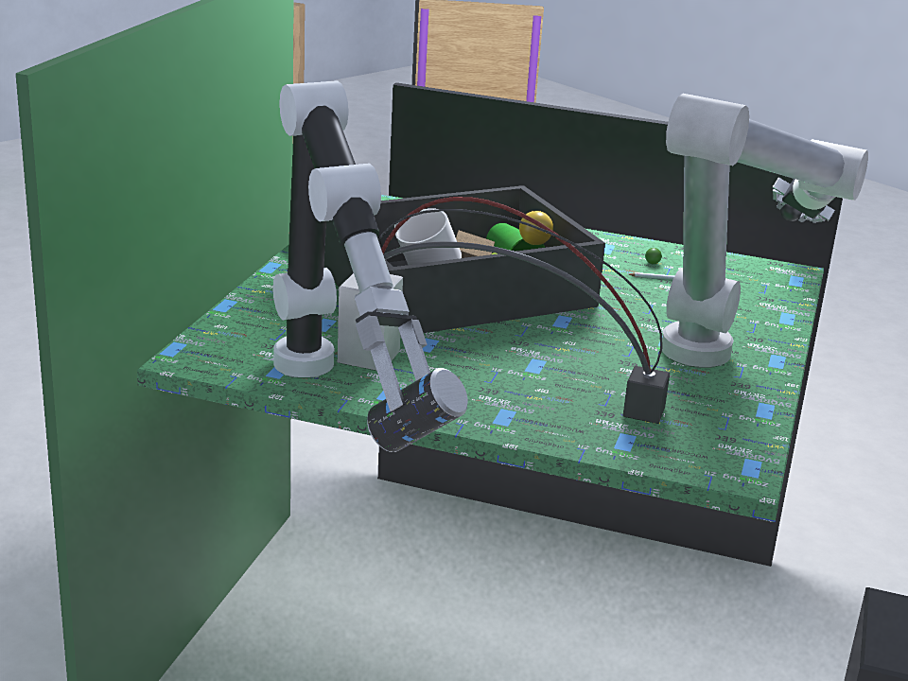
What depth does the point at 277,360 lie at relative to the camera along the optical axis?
2.063 meters

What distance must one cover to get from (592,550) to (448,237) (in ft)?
3.962

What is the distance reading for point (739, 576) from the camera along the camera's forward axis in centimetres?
312.6

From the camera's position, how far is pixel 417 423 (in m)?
1.679

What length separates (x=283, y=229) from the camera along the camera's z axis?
287.5 centimetres

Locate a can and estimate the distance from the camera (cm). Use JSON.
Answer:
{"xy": [418, 410], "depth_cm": 167.0}

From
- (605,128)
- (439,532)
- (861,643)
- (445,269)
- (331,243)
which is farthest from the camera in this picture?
(439,532)

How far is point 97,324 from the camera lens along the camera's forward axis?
2.205 meters

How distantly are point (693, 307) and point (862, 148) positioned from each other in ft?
13.037

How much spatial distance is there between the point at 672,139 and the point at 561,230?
506 millimetres

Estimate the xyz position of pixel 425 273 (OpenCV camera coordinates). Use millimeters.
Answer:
(-46, -107, 2178)

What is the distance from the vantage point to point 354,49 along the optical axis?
6763mm

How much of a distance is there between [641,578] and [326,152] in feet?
5.334

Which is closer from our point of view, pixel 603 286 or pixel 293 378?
pixel 293 378

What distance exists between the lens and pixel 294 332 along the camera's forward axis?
204.5cm

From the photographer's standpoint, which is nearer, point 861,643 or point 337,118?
point 861,643

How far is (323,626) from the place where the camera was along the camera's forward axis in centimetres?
287.4

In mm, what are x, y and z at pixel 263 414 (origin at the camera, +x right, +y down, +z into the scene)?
(-417, 162, 2961)
